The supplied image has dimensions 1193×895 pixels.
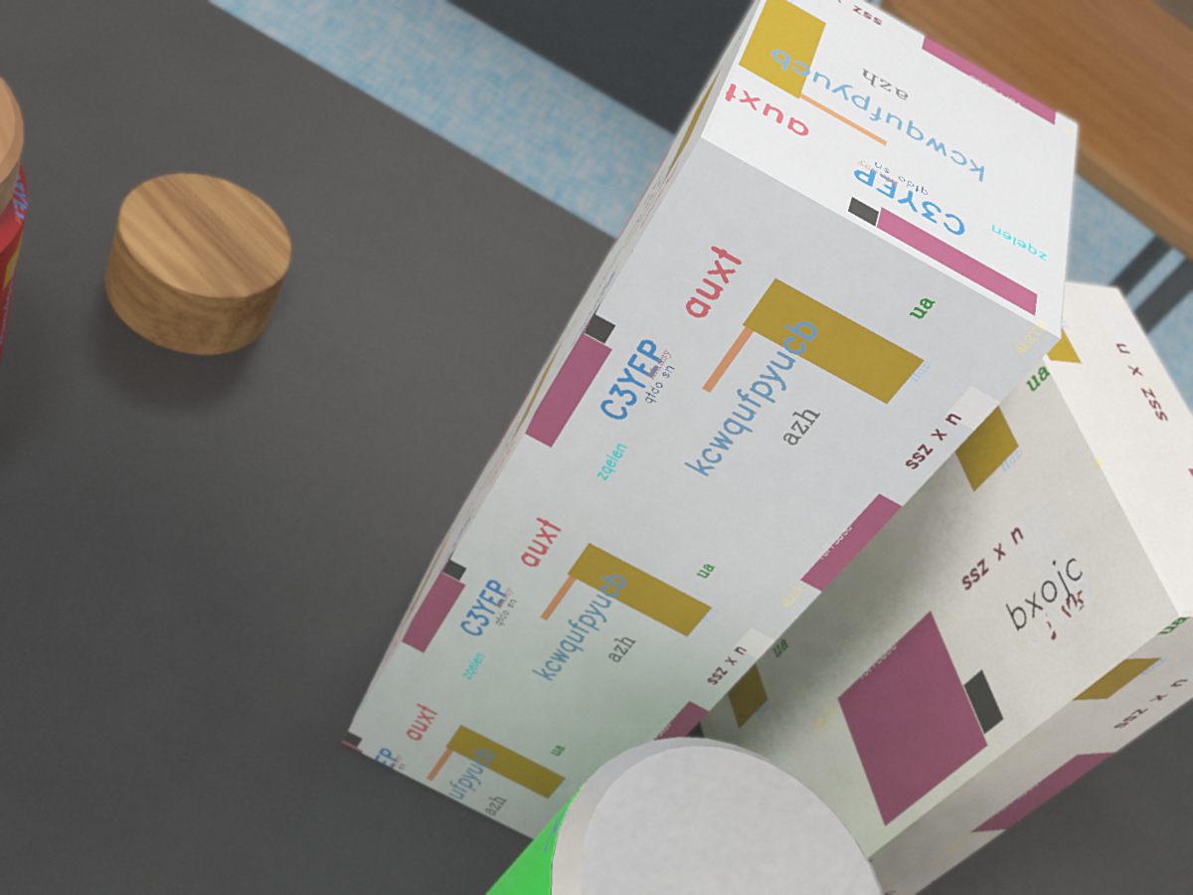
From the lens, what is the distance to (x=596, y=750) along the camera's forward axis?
36.0 cm

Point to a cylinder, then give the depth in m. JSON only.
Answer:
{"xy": [196, 264], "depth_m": 0.437}

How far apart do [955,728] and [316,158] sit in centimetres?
31.2

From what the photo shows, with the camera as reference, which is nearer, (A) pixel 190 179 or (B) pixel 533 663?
(B) pixel 533 663

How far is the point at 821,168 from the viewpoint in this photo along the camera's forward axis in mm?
247

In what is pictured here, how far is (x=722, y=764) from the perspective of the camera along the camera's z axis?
0.978 feet

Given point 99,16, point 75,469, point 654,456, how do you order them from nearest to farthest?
point 654,456 → point 75,469 → point 99,16

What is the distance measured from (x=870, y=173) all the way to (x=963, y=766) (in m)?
0.153

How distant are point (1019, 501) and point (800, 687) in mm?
96

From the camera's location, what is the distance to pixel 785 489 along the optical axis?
11.25 inches

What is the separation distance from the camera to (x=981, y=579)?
337 millimetres

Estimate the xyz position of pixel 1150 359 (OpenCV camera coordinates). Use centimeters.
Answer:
(12.8, -2.0, 33.9)

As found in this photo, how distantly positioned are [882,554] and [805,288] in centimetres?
13.2

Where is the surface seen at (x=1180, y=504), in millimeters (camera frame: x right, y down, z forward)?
(123, 12, 309)

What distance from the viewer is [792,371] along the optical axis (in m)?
0.266

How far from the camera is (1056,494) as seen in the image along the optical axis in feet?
1.041

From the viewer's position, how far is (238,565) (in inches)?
16.20

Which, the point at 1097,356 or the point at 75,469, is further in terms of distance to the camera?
the point at 75,469
